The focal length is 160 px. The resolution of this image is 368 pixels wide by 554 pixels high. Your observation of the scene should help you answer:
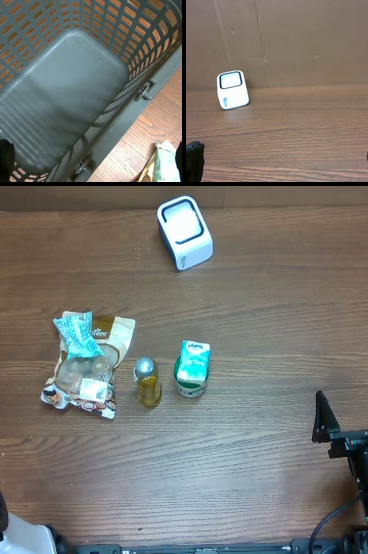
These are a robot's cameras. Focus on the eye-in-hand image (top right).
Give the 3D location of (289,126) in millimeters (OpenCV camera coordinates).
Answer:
(32, 90, 415)

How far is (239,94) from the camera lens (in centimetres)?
52.9

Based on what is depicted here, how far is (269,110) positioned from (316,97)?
0.522 ft

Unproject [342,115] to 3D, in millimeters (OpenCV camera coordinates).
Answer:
(173, 65, 424)

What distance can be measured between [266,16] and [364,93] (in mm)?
411

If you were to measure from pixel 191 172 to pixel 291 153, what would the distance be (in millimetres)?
275

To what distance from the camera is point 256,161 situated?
33.0 cm

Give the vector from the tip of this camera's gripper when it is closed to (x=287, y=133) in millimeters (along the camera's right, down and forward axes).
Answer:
(18, 67, 299)

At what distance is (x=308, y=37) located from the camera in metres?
0.550

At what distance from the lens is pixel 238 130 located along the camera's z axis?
1.424 ft

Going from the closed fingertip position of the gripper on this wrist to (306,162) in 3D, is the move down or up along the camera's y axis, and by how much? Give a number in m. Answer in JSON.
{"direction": "down", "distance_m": 0.102}

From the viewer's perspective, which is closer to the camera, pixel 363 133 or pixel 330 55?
pixel 363 133

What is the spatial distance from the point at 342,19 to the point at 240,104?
425 mm

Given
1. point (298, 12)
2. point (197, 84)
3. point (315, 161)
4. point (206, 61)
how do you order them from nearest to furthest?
point (315, 161), point (298, 12), point (206, 61), point (197, 84)

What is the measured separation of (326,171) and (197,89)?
0.652m

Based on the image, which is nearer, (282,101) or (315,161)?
(315,161)

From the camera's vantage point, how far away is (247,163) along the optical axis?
1.078 ft

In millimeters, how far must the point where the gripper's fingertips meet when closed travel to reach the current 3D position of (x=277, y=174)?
231

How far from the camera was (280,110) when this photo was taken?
0.493m

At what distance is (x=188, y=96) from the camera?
2.259ft

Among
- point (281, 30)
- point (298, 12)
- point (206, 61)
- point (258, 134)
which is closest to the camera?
point (258, 134)

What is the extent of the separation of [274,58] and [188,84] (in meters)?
0.407

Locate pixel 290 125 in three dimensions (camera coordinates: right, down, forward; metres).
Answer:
(0.035, 0.087, 0.419)

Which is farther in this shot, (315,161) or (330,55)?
(330,55)

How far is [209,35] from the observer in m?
0.622

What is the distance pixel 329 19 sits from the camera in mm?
513

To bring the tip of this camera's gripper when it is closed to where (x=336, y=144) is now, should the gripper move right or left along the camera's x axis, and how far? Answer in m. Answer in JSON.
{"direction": "right", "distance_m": 0.118}
